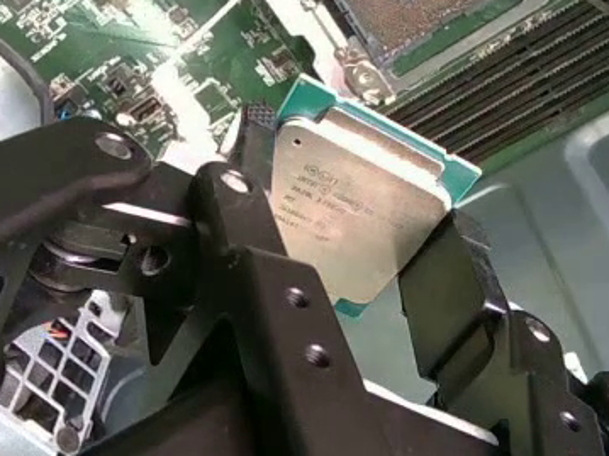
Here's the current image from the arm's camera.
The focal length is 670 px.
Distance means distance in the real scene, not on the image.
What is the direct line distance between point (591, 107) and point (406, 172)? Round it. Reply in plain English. Approximately 0.15 meters.
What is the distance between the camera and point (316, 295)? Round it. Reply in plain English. About 0.09 meters from the camera.
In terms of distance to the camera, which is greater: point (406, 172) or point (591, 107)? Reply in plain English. Point (591, 107) is further away.
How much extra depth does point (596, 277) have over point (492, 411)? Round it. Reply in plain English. Just about 0.11 meters.
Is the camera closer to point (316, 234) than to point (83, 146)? no
